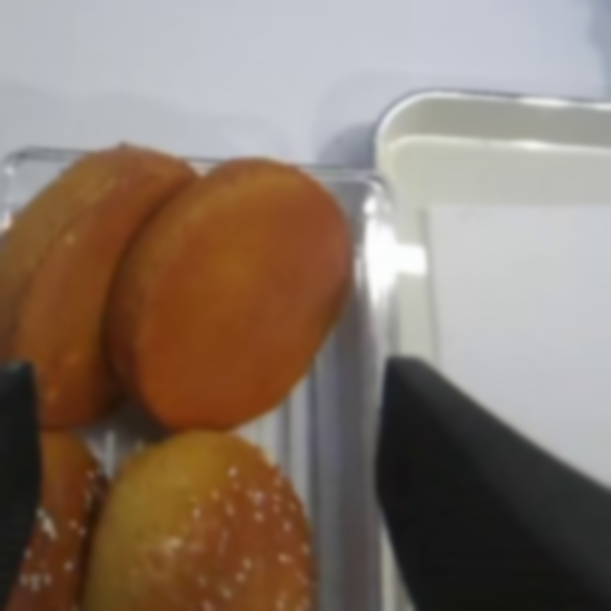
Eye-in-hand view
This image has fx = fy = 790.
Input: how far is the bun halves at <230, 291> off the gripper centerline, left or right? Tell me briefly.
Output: Just about 1.0 centimetres right.
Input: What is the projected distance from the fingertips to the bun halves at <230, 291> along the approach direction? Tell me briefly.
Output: Approximately 12.9 centimetres.
